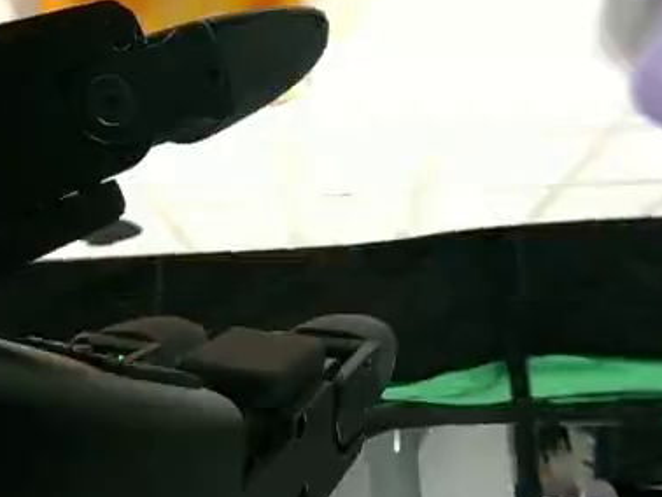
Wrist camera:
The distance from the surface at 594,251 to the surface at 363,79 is 25.0 inches.
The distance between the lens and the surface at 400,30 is 10.9 inches.
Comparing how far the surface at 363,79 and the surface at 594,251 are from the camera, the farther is the surface at 594,251.
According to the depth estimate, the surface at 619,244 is 34.3 inches from the camera.
